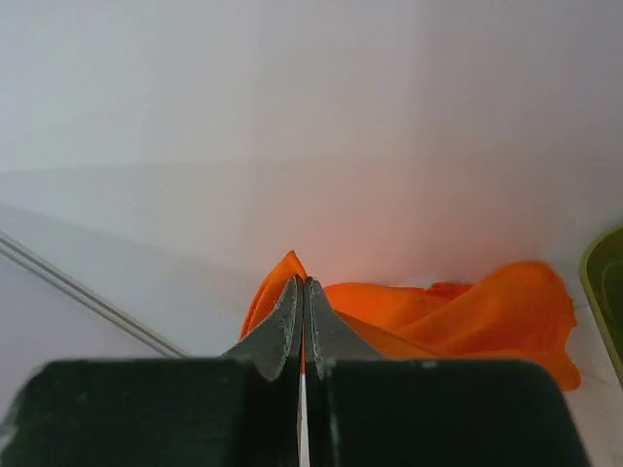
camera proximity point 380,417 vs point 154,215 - Point 380,417.
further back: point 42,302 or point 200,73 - Point 42,302.
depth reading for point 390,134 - 47.3 centimeters.
